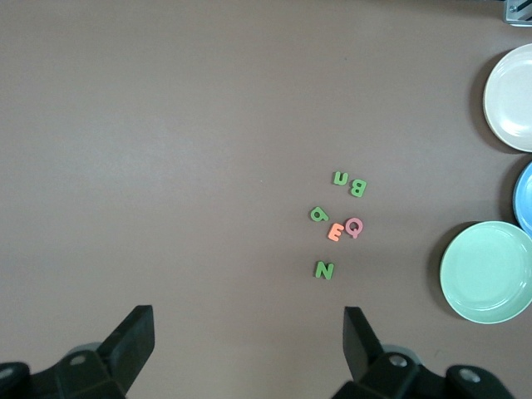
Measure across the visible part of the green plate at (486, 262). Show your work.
Real size ≈ 19.8 cm
Edges: (485, 222), (485, 323)
Apparent size = 323 - 222 = 101 px
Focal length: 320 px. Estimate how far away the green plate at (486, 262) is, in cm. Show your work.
Distance = focal length * real size / apparent size = 320 * 19.8 / 101 = 62.7 cm
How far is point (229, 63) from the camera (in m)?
0.590
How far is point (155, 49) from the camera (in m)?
0.583
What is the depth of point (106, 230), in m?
0.599
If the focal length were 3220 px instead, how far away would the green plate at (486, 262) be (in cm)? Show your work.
Distance = focal length * real size / apparent size = 3220 * 19.8 / 101 = 631.2 cm
